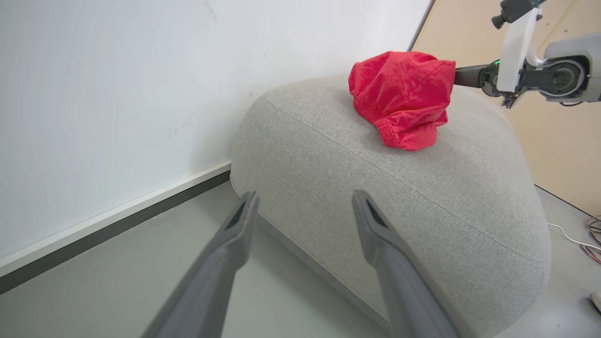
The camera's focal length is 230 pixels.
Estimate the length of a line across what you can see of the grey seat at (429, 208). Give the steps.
True size ~ 54.1 cm
Endpoints: (232, 187), (546, 221)
Apparent size = sqrt((546 - 232)**2 + (221 - 187)**2) = 316 px
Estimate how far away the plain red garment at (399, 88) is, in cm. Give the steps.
True size ~ 14.3 cm
Endpoints: (390, 147), (405, 52)
Apparent size = sqrt((405 - 390)**2 + (147 - 52)**2) = 96 px
Distance from the camera = focal length * true size / apparent size = 230 * 14.3 / 96 = 34.3 cm
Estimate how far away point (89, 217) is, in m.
0.41
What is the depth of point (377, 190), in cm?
32.6
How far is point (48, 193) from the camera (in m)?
0.33
